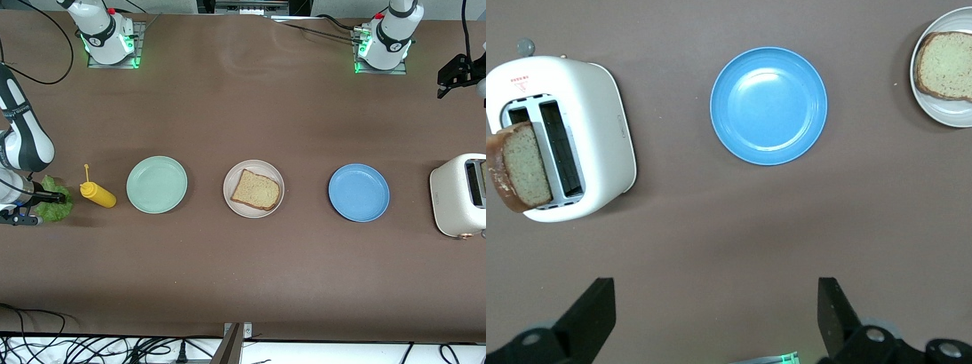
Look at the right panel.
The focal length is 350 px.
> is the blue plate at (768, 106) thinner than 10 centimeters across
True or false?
False
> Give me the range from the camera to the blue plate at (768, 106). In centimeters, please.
60.1 centimeters
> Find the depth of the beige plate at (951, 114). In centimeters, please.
59.9 centimeters
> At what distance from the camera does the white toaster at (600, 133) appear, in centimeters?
47.9 centimeters
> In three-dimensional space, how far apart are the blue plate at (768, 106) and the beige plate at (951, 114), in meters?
0.321 meters
